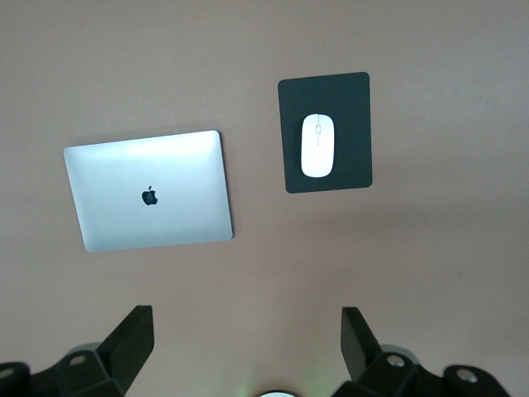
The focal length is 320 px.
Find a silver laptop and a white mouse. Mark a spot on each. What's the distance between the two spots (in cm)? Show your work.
Silver laptop: at (150, 192), depth ~ 62.2 cm
White mouse: at (318, 126), depth ~ 57.1 cm
Gap across the image ~ 34.0 cm
Depth gap = 62.2 - 57.1 = 5.1 cm
Total distance = sqrt(gap across the image**2 + depth gap**2) = sqrt(34.0**2 + 5.1**2) = 34.4 cm
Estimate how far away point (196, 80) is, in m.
0.58
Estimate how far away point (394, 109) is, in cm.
58.1
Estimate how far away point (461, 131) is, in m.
0.58
